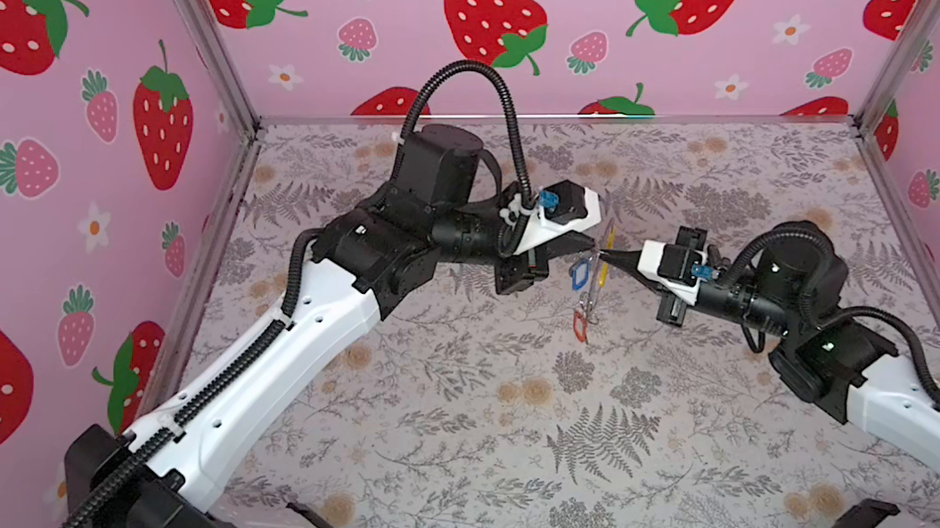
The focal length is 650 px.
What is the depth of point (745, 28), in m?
1.128
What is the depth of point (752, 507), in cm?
81.3
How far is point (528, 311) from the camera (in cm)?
99.1
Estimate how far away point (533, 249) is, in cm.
61.3
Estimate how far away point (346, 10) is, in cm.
108.8
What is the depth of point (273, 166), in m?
1.177
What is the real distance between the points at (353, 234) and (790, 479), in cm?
66.2
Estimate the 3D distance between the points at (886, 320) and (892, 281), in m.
0.478
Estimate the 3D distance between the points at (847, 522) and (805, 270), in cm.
32.3
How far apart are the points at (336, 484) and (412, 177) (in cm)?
50.4
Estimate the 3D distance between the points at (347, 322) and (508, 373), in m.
0.474
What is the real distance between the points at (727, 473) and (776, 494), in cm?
6.3
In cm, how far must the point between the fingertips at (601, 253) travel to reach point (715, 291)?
12.5
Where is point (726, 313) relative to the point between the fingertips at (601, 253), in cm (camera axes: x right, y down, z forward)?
11.7, 5.4, -5.6
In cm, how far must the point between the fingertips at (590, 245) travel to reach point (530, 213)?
14.5
